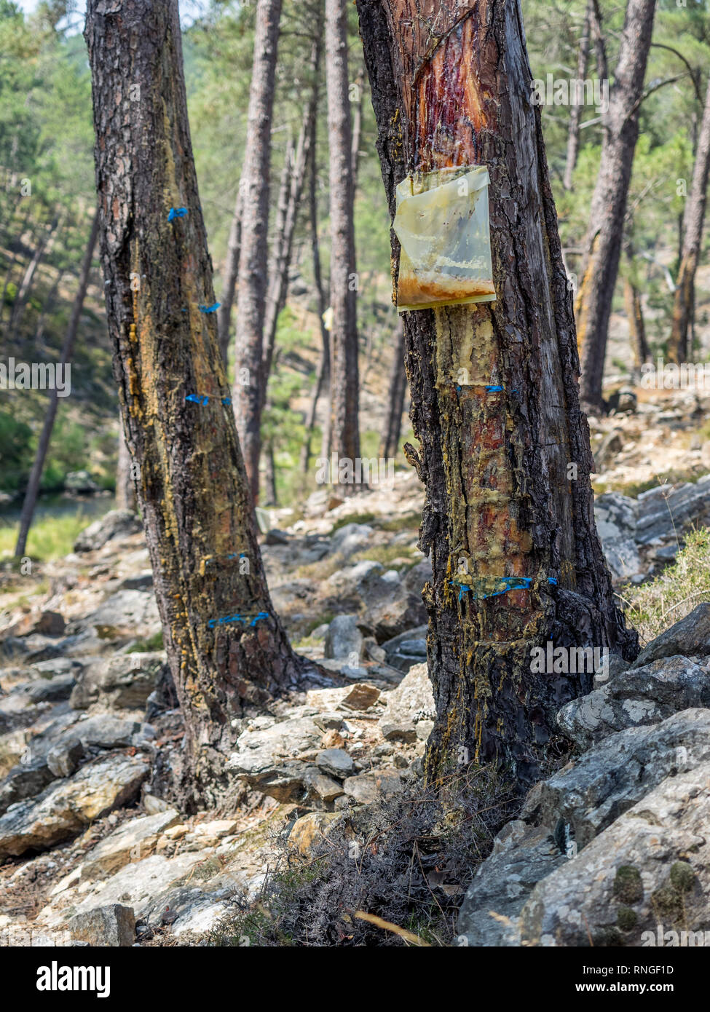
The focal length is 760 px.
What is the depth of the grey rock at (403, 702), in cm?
366.8
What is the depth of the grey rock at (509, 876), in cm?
206.8
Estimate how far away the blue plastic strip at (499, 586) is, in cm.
255.1
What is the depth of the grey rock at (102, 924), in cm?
266.6
